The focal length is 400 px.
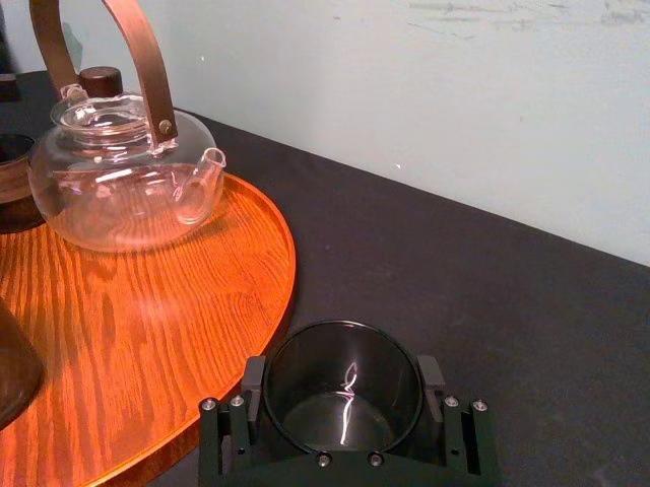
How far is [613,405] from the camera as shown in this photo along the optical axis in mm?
226

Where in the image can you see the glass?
(343,391)

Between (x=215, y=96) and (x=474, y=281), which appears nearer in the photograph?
(x=474, y=281)

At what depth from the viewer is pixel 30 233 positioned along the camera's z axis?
33.2cm

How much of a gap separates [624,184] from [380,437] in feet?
0.946

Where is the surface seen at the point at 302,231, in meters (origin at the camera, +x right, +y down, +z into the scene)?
(-0.022, -0.016, 0.352)

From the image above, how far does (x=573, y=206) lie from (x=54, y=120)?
42.3cm

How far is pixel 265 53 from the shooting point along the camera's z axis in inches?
18.10

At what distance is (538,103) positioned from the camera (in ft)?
1.073

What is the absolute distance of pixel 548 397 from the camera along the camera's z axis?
0.229 m

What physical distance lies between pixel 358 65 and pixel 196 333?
0.303 meters

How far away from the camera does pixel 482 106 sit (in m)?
0.352

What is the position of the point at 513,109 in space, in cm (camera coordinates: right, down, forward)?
(15.9, -12.1, 34.0)

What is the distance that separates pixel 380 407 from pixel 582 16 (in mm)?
305

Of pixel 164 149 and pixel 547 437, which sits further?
pixel 164 149

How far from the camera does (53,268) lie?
29.9 cm

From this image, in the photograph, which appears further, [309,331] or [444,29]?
[444,29]

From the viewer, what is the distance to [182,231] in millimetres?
310
